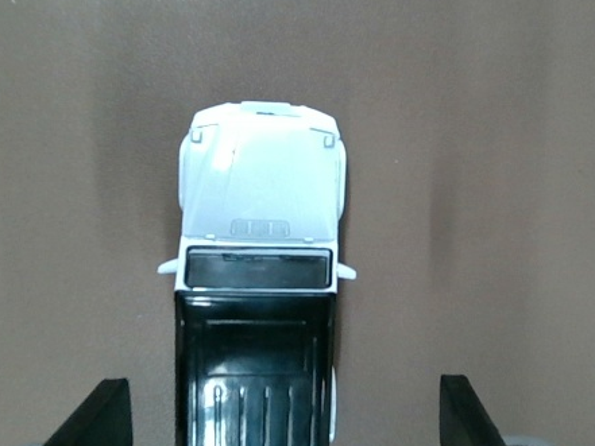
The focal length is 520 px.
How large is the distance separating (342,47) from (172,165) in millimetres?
72

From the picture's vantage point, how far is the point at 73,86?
0.178 m

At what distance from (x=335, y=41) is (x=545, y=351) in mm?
141

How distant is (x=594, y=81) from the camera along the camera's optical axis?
0.181 meters

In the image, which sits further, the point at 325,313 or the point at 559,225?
the point at 559,225

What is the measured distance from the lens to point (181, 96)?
0.179m

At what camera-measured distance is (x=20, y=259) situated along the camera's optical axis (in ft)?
0.616

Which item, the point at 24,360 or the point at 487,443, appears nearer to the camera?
the point at 487,443

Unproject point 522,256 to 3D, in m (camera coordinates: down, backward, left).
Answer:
(0.013, -0.193, -0.084)

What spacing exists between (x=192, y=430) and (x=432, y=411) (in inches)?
3.91

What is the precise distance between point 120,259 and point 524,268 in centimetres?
14.8

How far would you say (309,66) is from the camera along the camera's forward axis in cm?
17.8

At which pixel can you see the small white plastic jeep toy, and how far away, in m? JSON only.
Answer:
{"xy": [262, 252], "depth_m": 0.151}

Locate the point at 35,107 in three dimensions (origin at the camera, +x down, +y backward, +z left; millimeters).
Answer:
(-40, -178, 89)

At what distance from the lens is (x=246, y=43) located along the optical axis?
0.176m

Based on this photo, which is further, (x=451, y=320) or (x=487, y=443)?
(x=451, y=320)

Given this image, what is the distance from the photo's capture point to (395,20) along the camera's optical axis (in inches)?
6.92

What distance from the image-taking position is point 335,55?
0.583 feet
